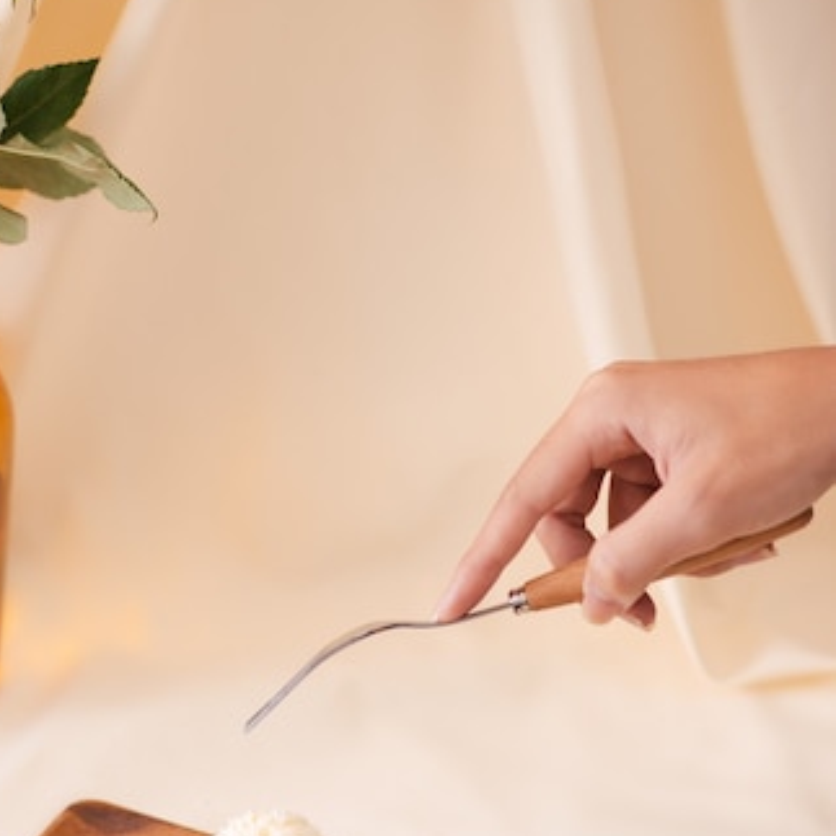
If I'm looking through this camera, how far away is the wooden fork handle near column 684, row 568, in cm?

110.1 centimeters.

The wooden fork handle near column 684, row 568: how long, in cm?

9.8 centimeters.

